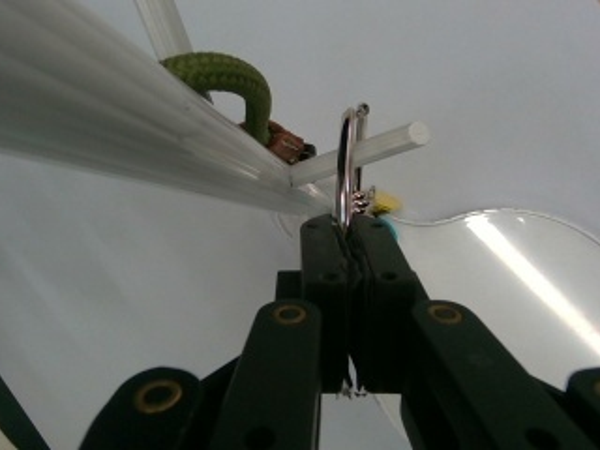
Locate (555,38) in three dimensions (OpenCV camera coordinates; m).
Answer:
(0.161, -0.118, 0.252)

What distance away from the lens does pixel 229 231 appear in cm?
29.5

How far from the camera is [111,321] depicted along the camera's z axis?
1.031 ft

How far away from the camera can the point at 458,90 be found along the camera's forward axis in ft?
0.866

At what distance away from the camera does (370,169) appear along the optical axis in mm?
275

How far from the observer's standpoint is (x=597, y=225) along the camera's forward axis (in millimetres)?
245

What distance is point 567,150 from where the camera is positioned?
0.250 m

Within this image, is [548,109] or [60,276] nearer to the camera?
[548,109]

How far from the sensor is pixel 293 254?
285mm

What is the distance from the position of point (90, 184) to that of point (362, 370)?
0.300 m

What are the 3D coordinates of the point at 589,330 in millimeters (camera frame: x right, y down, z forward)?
(176, 64, 242)

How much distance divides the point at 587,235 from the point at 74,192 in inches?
14.28

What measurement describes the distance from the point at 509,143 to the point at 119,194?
0.279 meters

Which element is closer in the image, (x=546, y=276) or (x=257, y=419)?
(x=257, y=419)

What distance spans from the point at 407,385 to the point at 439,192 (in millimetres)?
206

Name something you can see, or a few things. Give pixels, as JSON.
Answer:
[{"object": "metal ring", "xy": [347, 164]}]

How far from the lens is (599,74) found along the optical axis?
24.7 cm
